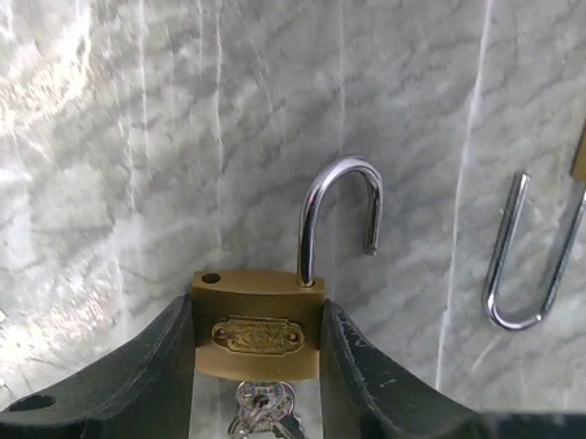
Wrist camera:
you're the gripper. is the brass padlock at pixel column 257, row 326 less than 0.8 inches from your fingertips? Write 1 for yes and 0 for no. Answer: 1
